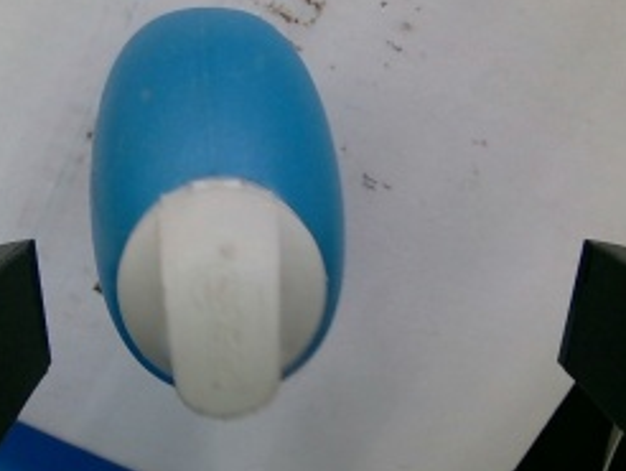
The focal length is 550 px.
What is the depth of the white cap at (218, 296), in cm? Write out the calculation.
Actual size ≈ 3.6 cm
Opposite edges: (148, 354), (303, 227)
Apparent size = sqrt((303 - 148)^2 + (354 - 227)^2) = 200 px
Distance from the camera = focal length * actual size / apparent size = 550 * 3.6 / 200 = 9.9 cm
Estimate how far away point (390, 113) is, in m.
0.273
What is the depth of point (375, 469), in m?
0.318
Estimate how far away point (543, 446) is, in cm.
35.4
